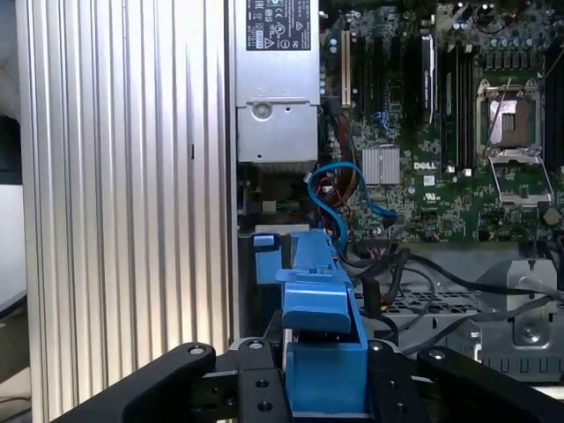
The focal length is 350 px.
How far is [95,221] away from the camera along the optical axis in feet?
1.413

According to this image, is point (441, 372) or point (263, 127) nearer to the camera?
point (441, 372)

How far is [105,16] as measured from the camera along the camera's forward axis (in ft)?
1.403

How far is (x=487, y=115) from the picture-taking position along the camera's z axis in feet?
1.351

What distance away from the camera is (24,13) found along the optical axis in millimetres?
431

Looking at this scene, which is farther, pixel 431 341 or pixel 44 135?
pixel 44 135

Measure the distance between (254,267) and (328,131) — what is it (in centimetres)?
18.3

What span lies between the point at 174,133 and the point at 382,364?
15.39 inches

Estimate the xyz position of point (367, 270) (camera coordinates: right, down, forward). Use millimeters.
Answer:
(101, 64, 408)

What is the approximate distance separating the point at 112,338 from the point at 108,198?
0.578 feet

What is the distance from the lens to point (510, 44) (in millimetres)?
406

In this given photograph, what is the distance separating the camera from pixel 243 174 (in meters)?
0.296

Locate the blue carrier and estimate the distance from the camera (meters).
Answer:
(322, 299), 0.110 meters

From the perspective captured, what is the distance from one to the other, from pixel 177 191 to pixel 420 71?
0.994 ft

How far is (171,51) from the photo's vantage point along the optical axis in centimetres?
42.9

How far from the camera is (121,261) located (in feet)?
1.418

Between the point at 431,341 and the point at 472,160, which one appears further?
the point at 472,160

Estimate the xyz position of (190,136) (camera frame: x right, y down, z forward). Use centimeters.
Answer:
(-11.2, -9.9, 43.1)
